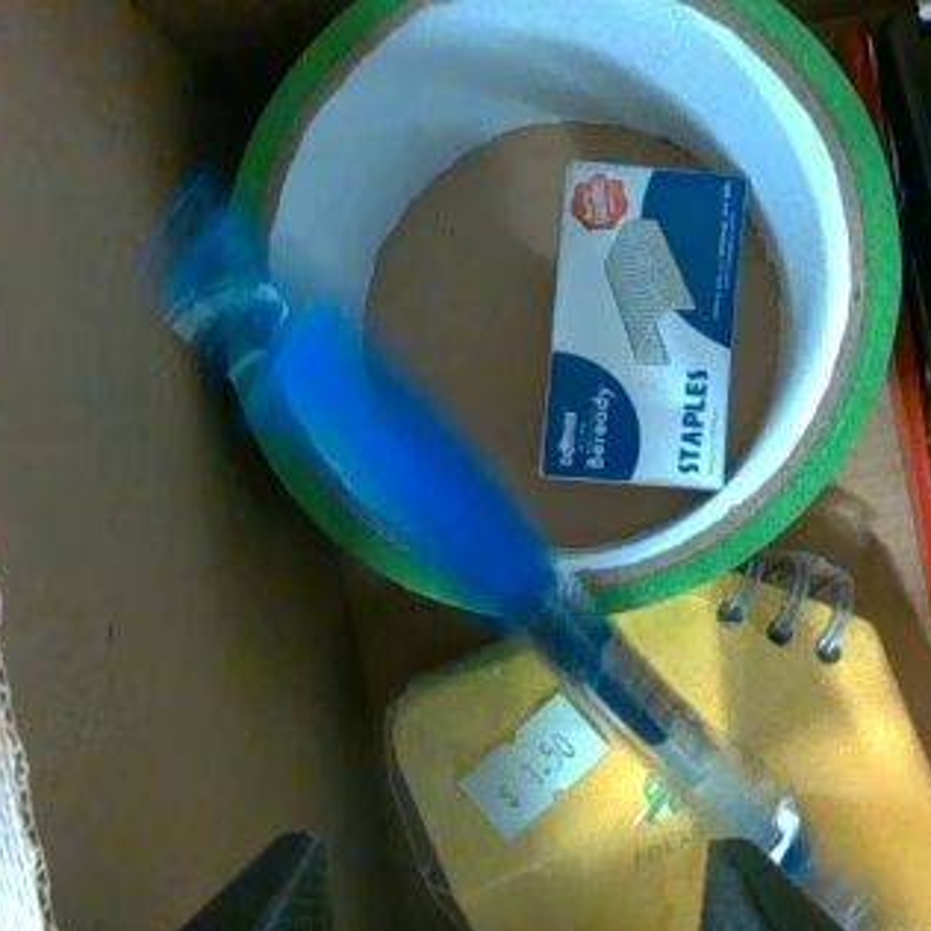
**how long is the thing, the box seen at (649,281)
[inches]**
Probably 2.0 in.

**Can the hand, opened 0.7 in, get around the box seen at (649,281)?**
No

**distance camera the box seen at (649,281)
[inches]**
I'd say 6.2 in.

